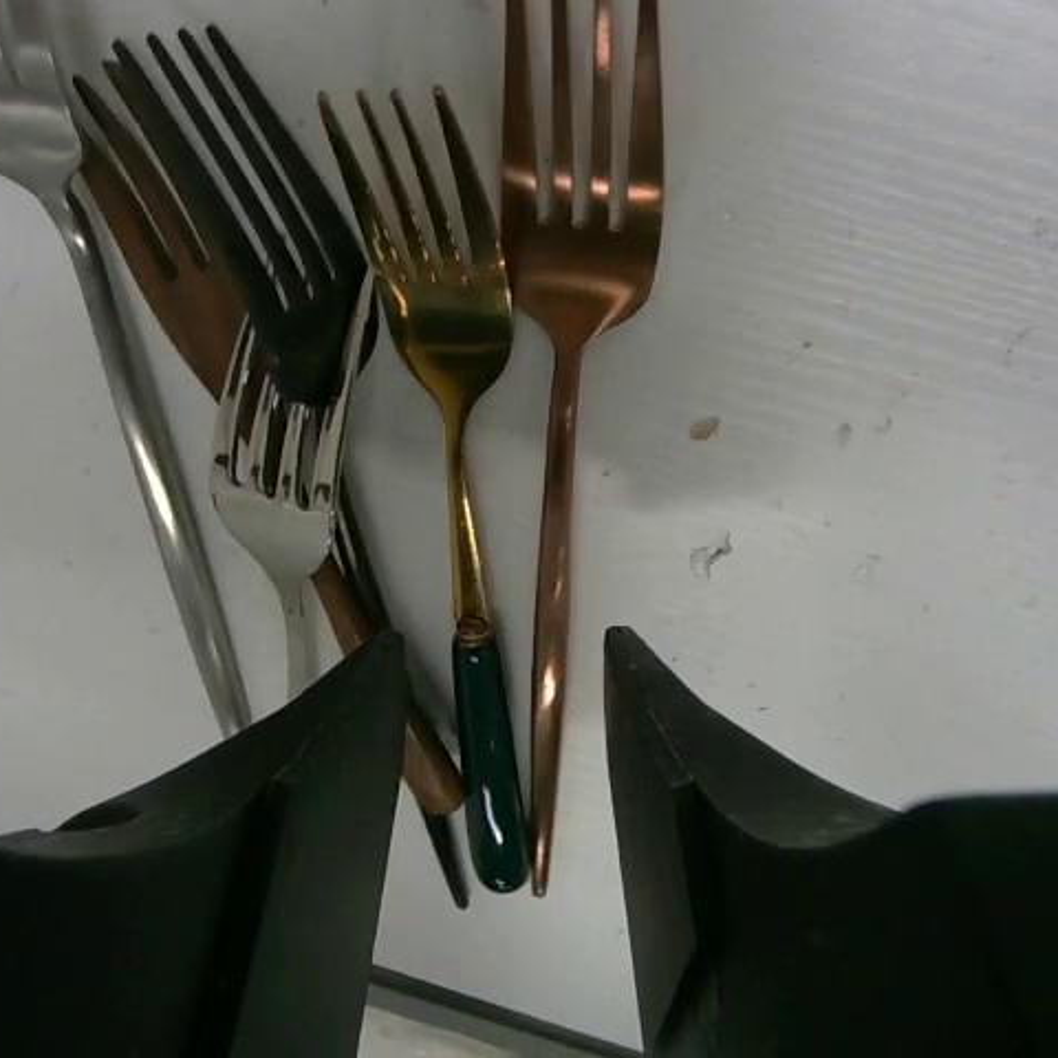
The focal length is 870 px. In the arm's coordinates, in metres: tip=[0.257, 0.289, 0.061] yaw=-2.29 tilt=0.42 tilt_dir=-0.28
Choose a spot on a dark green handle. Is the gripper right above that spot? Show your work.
Dark green handle: at (479, 684)
Spot straight below the gripper: (540, 553)
Gap right in the picture ~ -0.013 m
Gap up in the picture ~ -0.031 m
Picture right, in the arm's axes = (cos(yaw), sin(yaw)) = (cos(-2.29), sin(-2.29)) = (-0.659, -0.752)
Picture up, in the arm's axes = (-sin(yaw), cos(yaw)) = (0.752, -0.659)
Move = gap right * picture right + gap up * picture up = -0.013 * (-0.659, -0.752) + (-0.031) * (0.752, -0.659) = (-0.015, 0.030) m
Target = tip + move = (0.257, 0.289) + (-0.015, 0.030) = (0.242, 0.319) m
Distance to move = sqrt((-0.015)**2 + 0.030**2) = 0.034 m
Lined up (within 0.02 m)? 0.034 >= 0.02, so no
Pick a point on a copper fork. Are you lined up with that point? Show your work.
Copper fork: at (583, 263)
Spot straight below the gripper: (540, 553)
Gap right in the picture ~ 0.010 m
Gap up in the picture ~ 0.059 m
Picture right, in the arm's axes = (cos(yaw), sin(yaw)) = (cos(-2.29), sin(-2.29)) = (-0.659, -0.752)
Picture up, in the arm's axes = (-sin(yaw), cos(yaw)) = (0.752, -0.659)
Move = gap right * picture right + gap up * picture up = 0.010 * (-0.659, -0.752) + 0.059 * (0.752, -0.659) = (0.038, -0.046) m
Target = tip + move = (0.257, 0.289) + (0.038, -0.046) = (0.295, 0.243) m
Distance to move = sqrt(0.038**2 + (-0.046)**2) = 0.060 m
Lined up (within 0.02 m)? 0.060 >= 0.02, so no
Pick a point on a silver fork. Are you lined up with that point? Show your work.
Silver fork: at (274, 472)
Spot straight below the gripper: (540, 553)
Gap right in the picture ~ -0.046 m
Gap up in the picture ~ 0.022 m
Picture right, in the arm's axes = (cos(yaw), sin(yaw)) = (cos(-2.29), sin(-2.29)) = (-0.659, -0.752)
Picture up, in the arm's axes = (-sin(yaw), cos(yaw)) = (0.752, -0.659)
Move = gap right * picture right + gap up * picture up = -0.046 * (-0.659, -0.752) + 0.022 * (0.752, -0.659) = (0.047, 0.020) m
Target = tip + move = (0.257, 0.289) + (0.047, 0.020) = (0.304, 0.309) m
Distance to move = sqrt(0.047**2 + 0.020**2) = 0.051 m
Lined up (within 0.02 m)? 0.051 >= 0.02, so no
